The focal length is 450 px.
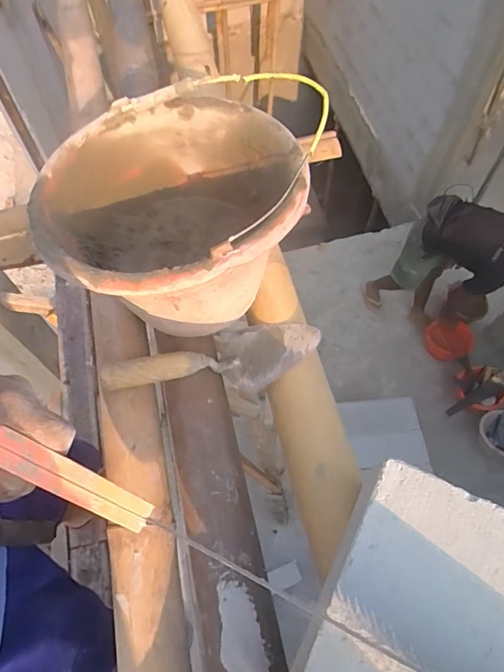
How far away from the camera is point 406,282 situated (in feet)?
8.669

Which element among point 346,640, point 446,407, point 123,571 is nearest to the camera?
point 346,640

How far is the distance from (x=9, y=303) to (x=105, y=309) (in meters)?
0.960

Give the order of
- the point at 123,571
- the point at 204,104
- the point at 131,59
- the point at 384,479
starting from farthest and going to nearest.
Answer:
the point at 131,59, the point at 204,104, the point at 123,571, the point at 384,479

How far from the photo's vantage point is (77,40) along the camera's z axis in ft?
2.935

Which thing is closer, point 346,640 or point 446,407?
point 346,640

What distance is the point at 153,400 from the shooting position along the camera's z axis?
1.874 feet

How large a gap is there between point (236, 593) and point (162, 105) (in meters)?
0.556

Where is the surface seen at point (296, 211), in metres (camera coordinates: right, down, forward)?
(0.046, -0.128, 0.461)

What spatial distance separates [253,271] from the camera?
1.672 ft

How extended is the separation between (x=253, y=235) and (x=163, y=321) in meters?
0.179

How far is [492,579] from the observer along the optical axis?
38.2 cm

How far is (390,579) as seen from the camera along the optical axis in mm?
386

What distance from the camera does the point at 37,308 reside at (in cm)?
141.8

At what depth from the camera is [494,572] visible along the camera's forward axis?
38.4 centimetres

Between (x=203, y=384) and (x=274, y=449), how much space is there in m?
1.347

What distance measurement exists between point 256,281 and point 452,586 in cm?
36.6

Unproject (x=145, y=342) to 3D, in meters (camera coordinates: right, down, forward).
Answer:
(-0.145, 0.008, 0.606)

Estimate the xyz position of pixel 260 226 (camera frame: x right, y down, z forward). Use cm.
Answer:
(0.9, -10.7, 43.9)

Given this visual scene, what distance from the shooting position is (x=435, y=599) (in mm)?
379

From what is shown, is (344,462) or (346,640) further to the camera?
(344,462)

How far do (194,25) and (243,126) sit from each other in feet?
1.806
